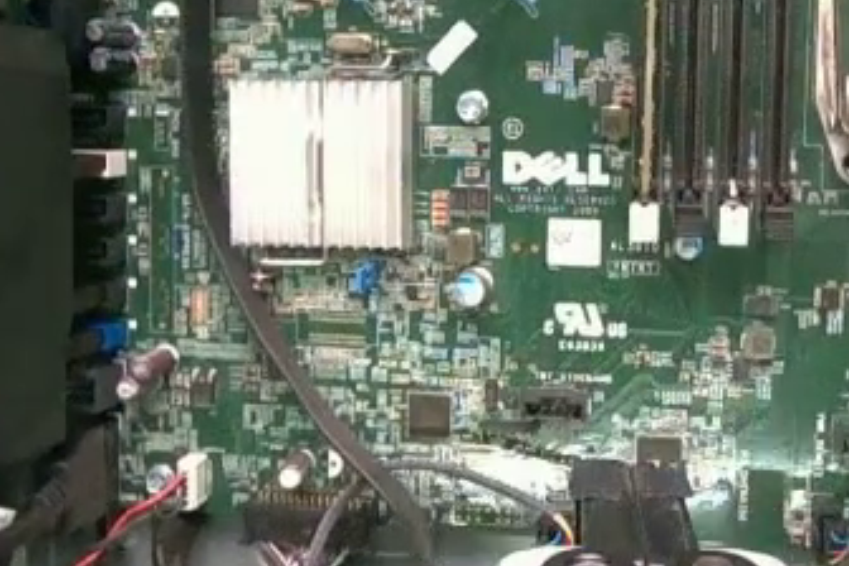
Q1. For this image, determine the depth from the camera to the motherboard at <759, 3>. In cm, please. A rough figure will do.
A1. 24cm

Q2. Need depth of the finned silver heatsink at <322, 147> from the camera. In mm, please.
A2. 244mm

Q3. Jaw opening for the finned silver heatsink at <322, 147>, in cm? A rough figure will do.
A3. 5cm

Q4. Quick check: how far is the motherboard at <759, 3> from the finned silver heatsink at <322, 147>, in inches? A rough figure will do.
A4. 4in

